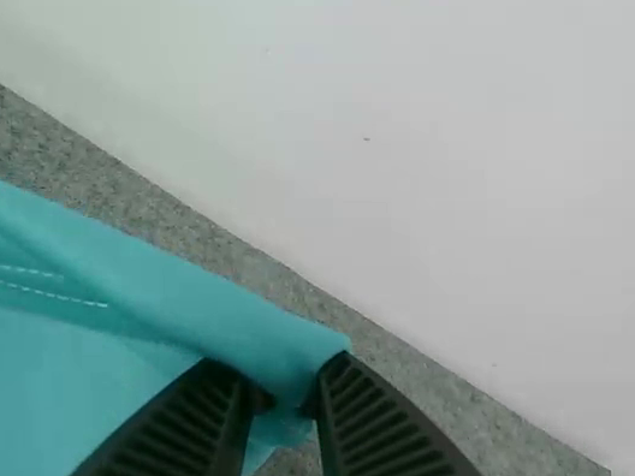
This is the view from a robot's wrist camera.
how far away is the spot at <493, 131> from the camera in this shot
=> 329 mm
how far away is the spot at <569, 21> from the camera in this shot
=> 279 mm
how far away is the spot at <479, 154> from the camera in this shot
=> 341 mm
how far away is the spot at <82, 143> from the camera in this shot
=> 379 mm
how far away is the spot at <419, 320> from the camera in this shot
=> 450 mm
how far away is the spot at <211, 117> from the camera in this shot
=> 369 mm
From where this photo was taken, how far away is the spot at <17, 185>?
=> 336 mm
Based on this photo, what's the distance between the spot at <211, 117> and the spot at <17, 185>?
=> 126 mm
